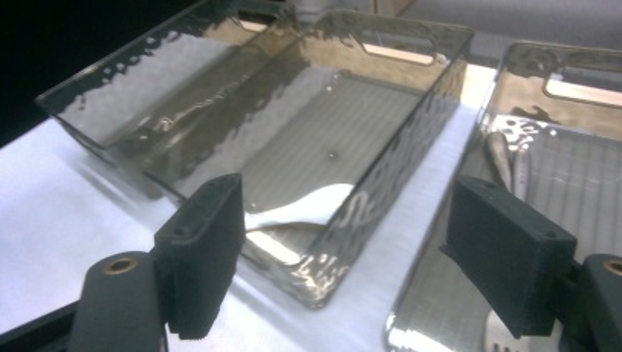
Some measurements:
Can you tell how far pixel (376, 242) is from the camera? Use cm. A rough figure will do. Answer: Looks like 26 cm.
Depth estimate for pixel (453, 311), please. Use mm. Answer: About 216 mm.
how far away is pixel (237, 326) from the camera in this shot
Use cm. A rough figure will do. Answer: Approximately 24 cm.
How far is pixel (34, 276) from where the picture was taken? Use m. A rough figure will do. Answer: Depth: 0.30 m.
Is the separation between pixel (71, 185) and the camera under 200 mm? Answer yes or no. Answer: No.
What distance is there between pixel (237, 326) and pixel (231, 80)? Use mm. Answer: Around 234 mm, point to point.
